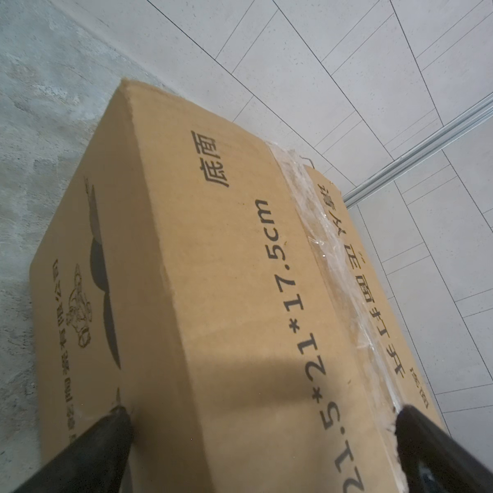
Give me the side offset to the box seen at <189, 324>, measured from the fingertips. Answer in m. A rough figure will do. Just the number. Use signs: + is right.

-0.02

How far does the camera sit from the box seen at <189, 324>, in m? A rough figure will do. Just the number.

0.08

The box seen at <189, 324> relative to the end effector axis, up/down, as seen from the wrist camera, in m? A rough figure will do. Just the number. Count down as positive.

-0.03

